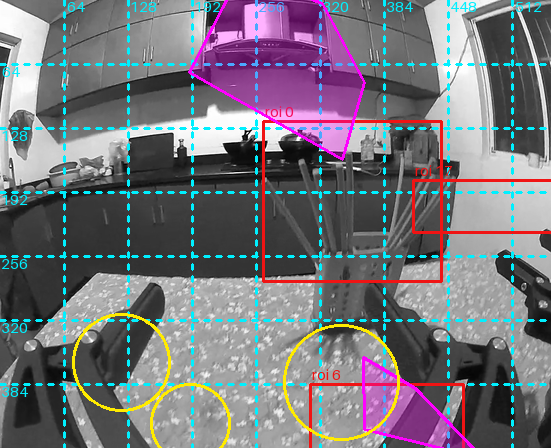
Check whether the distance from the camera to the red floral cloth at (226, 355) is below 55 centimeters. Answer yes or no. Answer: Yes
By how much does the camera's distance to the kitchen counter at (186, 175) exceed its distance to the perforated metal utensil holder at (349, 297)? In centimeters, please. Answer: Approximately 103.7 centimeters
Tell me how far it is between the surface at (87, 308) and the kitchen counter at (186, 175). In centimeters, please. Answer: Approximately 112.7 centimeters
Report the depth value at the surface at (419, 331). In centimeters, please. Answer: Approximately 7.3 centimeters
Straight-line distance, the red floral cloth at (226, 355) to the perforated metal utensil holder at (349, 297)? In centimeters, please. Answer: Approximately 19.6 centimeters
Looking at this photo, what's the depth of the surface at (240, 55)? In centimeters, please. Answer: Approximately 141.5 centimeters
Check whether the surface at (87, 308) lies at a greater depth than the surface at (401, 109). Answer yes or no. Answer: No
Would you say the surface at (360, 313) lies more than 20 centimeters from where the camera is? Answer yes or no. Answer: Yes
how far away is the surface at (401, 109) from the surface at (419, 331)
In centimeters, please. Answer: Approximately 253.0 centimeters
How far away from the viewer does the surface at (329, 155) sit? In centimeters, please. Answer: Approximately 201.3 centimeters
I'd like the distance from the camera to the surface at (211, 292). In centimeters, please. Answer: Approximately 46.1 centimeters
